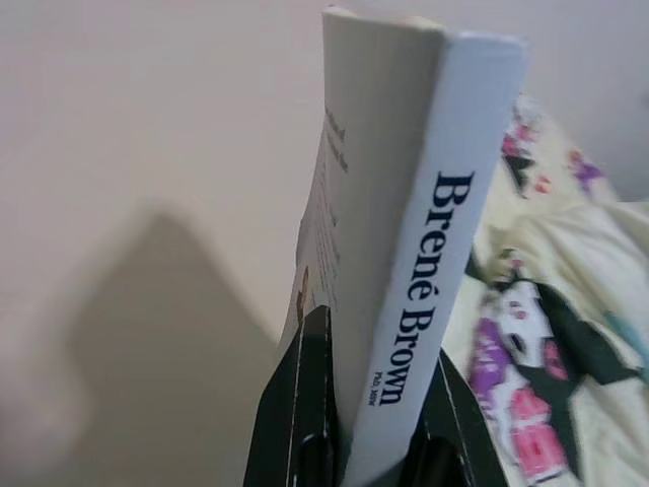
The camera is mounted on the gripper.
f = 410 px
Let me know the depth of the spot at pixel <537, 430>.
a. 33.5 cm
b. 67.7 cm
a
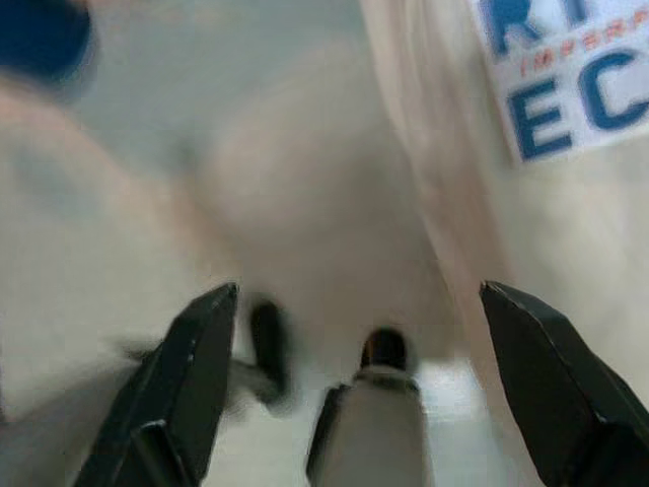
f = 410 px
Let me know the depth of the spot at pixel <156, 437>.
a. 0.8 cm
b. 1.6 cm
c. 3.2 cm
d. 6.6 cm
d
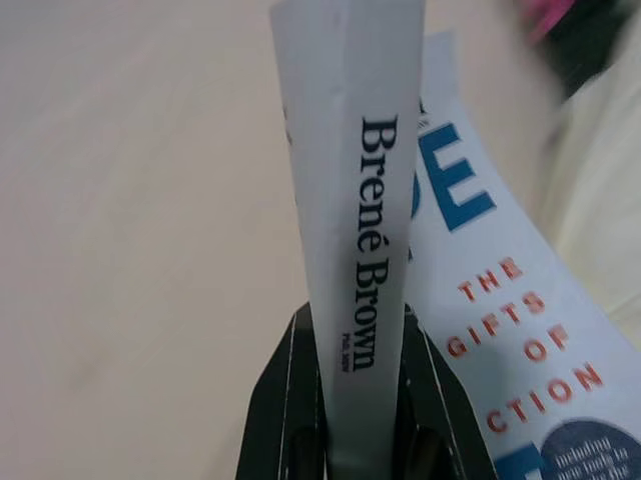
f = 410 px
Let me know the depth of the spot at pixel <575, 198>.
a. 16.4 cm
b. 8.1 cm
a
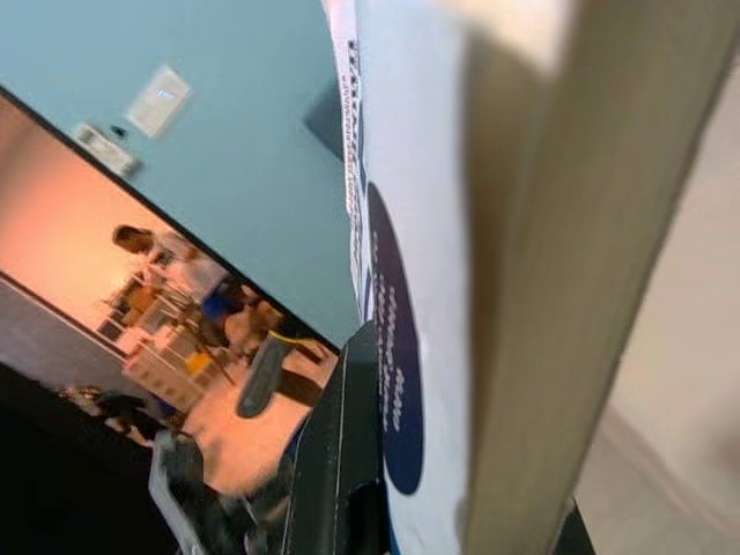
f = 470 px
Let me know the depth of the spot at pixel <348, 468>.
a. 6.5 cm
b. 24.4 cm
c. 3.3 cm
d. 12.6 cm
a
